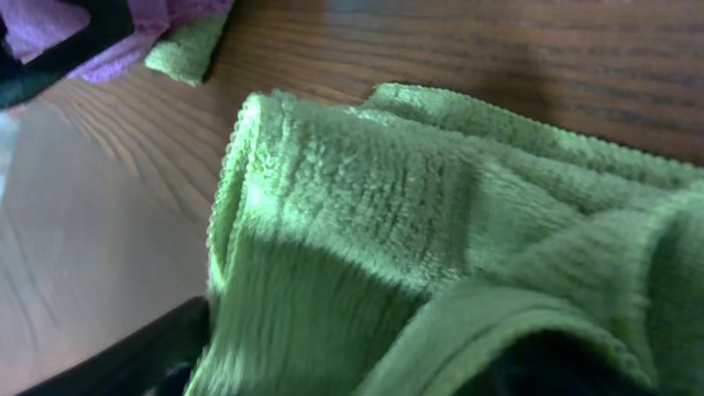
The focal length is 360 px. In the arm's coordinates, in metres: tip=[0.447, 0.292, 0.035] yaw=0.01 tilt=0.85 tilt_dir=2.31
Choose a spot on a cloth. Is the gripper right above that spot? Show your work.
Cloth: pixel (441, 209)
Going straight down, the gripper lands at: (356, 325)
Gap right in the image ~ 0.021 m
Gap up in the image ~ 0.031 m
Image right, in the arm's axes = (cos(yaw), sin(yaw)) = (cos(0.01), sin(0.01)) = (1.000, 0.010)
Image up, in the arm's axes = (-sin(yaw), cos(yaw)) = (-0.010, 1.000)
Move = gap right * image right + gap up * image up = 0.021 * (1.000, 0.010) + 0.031 * (-0.010, 1.000) = (0.021, 0.031) m
Target = tip + move = (0.447, 0.292) + (0.021, 0.031) = (0.468, 0.323) m
Length of the move = sqrt(0.021**2 + 0.031**2) = 0.037 m
Lined up (within 0.02 m)? 0.037 >= 0.02, so no
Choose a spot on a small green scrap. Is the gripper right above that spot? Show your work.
Small green scrap: pixel (188, 50)
Going straight down, the gripper lands at: (356, 325)
Gap right in the image ~ -0.151 m
Gap up in the image ~ 0.150 m
Image right, in the arm's axes = (cos(yaw), sin(yaw)) = (cos(0.01), sin(0.01)) = (1.000, 0.010)
Image up, in the arm's axes = (-sin(yaw), cos(yaw)) = (-0.010, 1.000)
Move = gap right * image right + gap up * image up = -0.151 * (1.000, 0.010) + 0.150 * (-0.010, 1.000) = (-0.152, 0.148) m
Target = tip + move = (0.447, 0.292) + (-0.152, 0.148) = (0.295, 0.440) m
Length of the move = sqrt((-0.152)**2 + 0.148**2) = 0.212 m
Lined up (within 0.02 m)? 0.212 >= 0.02, so no
